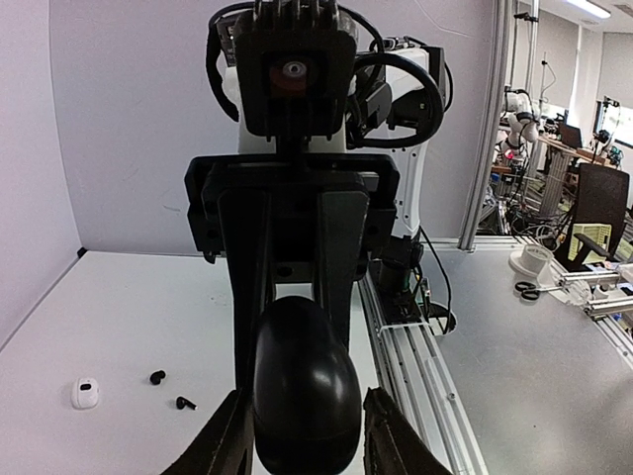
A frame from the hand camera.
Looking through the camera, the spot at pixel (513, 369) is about 47.0 cm away.
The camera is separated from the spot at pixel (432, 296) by 66.0 cm.
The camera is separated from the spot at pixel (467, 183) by 77.3 cm.
